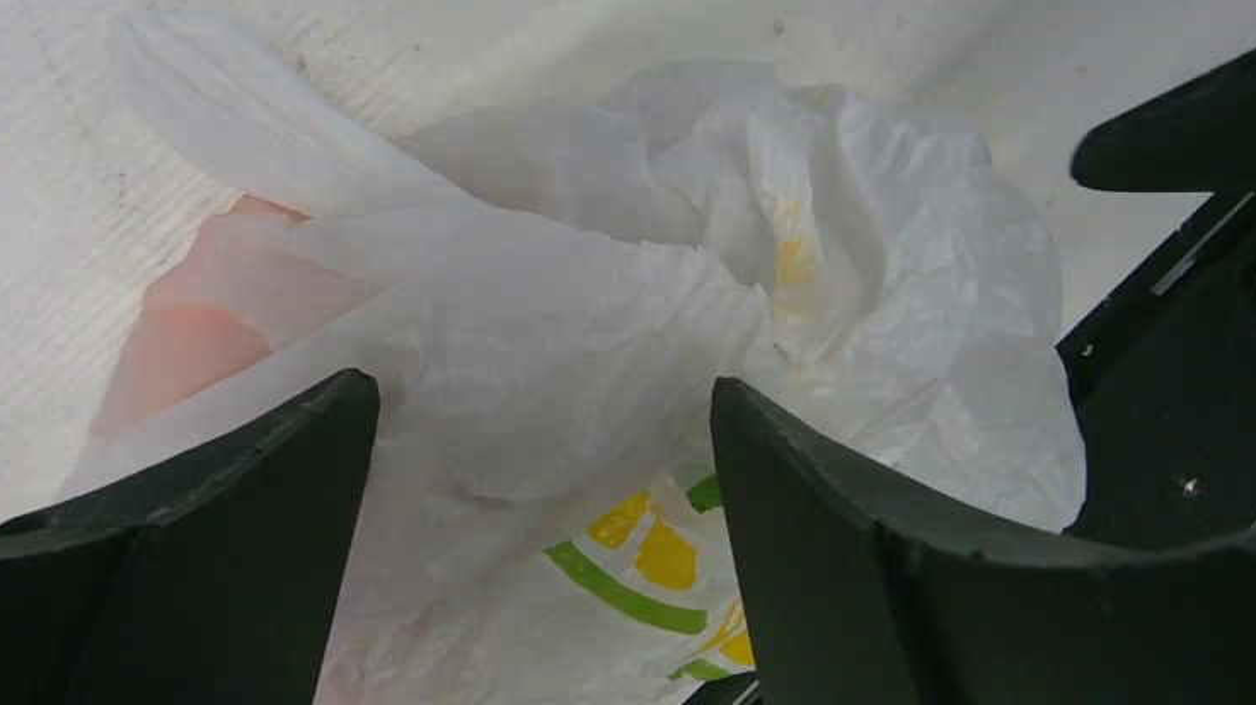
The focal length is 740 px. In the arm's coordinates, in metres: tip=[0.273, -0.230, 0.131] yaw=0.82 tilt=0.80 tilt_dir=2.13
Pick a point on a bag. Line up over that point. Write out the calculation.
Bag: at (597, 314)
Spot straight below the gripper: (539, 389)
Offset right in the picture ≈ 0.012 m
Offset up in the picture ≈ 0.015 m
Picture right, in the arm's axes = (cos(yaw), sin(yaw)) = (cos(0.82), sin(0.82)) = (0.682, 0.731)
Picture up, in the arm's axes = (-sin(yaw), cos(yaw)) = (-0.731, 0.682)
Move = offset right * picture right + offset up * picture up = 0.012 * (0.682, 0.731) + 0.015 * (-0.731, 0.682) = (-0.003, 0.019) m
Target = tip + move = (0.273, -0.230) + (-0.003, 0.019) = (0.270, -0.211) m
Length of the move = sqrt((-0.003)^2 + 0.019^2) = 0.019 m
Lined up to begin with (within 0.02 m)? 0.019 < 0.02, so yes
